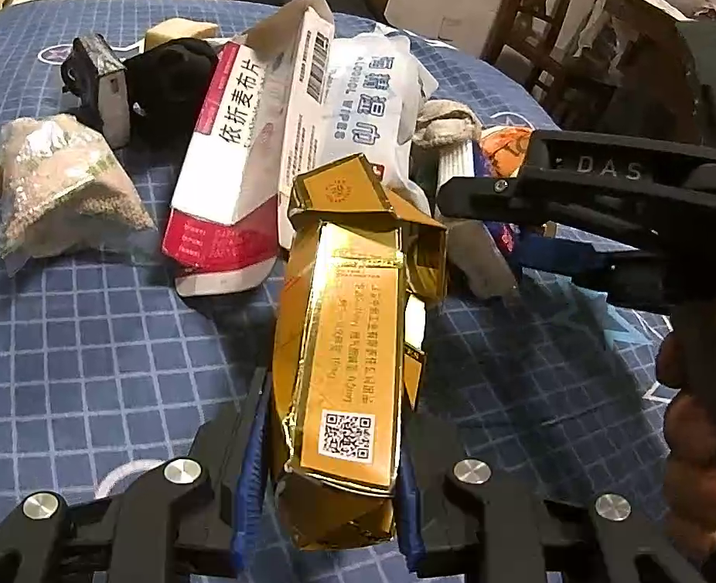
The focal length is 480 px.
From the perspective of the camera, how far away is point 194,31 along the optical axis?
0.291 meters

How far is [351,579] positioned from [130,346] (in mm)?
125

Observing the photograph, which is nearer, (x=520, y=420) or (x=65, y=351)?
(x=65, y=351)

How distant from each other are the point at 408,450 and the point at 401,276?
0.046 meters

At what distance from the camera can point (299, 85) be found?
0.223 meters

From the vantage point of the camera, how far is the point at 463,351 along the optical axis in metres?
0.234

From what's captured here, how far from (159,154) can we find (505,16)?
1.861 m

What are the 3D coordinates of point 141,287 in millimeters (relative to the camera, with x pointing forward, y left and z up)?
(197, 97, 1)

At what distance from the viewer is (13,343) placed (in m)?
0.157

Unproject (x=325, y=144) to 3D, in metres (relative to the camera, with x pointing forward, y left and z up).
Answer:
(0.226, 0.015, 0.072)

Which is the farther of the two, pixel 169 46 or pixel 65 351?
pixel 169 46

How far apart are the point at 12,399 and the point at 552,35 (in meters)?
2.136

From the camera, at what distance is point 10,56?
11.41 inches

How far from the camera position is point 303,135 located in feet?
0.716

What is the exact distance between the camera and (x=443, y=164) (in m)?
0.269

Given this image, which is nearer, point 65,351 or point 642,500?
point 65,351

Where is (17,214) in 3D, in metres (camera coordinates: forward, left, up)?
(0.156, 0.139, 0.029)

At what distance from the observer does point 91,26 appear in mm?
358

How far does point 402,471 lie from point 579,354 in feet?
0.685

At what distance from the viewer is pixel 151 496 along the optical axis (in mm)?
70

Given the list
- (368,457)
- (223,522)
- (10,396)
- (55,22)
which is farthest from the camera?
(55,22)

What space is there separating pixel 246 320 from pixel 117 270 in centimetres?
6.5

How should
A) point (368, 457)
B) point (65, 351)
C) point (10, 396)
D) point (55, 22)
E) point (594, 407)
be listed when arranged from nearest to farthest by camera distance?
point (368, 457) < point (10, 396) < point (65, 351) < point (594, 407) < point (55, 22)
